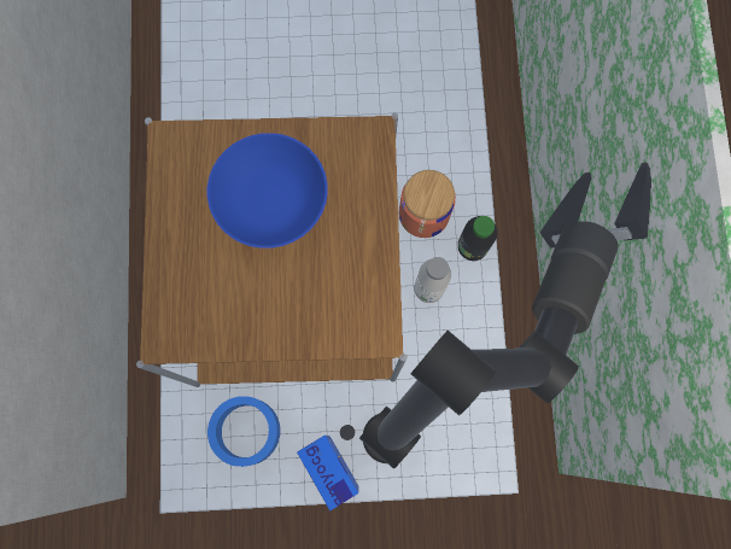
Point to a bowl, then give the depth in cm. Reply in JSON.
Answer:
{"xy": [267, 190], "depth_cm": 92.0}

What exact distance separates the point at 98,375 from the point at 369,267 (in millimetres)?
996

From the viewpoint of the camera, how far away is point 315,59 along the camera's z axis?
4.259 feet

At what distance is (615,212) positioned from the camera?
1.361 metres

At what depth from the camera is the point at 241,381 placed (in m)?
1.181

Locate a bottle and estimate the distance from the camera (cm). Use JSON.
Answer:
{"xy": [477, 238], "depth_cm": 113.4}

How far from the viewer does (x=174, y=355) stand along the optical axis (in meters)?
0.883

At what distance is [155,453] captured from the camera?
185.7cm

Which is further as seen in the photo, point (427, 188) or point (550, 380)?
point (427, 188)

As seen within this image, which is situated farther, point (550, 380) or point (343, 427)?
point (343, 427)

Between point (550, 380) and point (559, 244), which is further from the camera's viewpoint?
point (559, 244)

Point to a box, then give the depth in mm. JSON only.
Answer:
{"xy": [328, 472], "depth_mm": 998}

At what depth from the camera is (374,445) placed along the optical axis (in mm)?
1027

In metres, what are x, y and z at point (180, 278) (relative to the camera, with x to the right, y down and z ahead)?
(-0.213, 0.004, 0.902)

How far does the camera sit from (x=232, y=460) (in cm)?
111.5

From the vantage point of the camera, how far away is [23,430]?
129.9 cm

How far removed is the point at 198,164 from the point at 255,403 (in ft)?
1.238

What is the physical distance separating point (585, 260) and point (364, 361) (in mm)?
399

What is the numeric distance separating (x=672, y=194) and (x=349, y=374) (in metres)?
0.539

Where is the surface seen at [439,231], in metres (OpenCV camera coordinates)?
(0.115, -0.067, 1.212)
